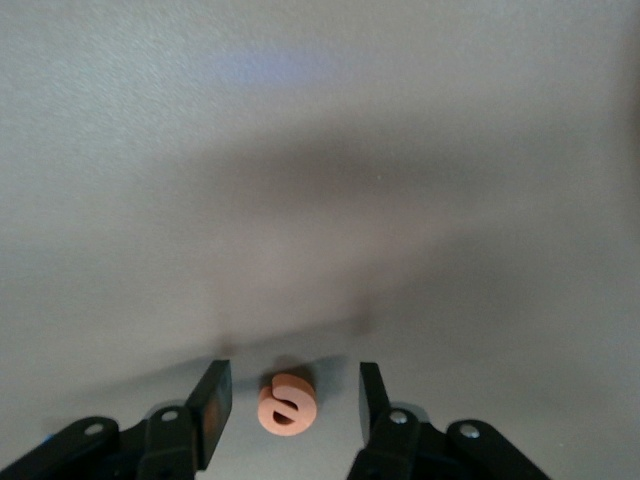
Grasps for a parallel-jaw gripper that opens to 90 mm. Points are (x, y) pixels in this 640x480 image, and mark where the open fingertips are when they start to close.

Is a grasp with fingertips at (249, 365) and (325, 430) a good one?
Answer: Yes

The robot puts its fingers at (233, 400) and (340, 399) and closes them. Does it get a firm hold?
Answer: Yes

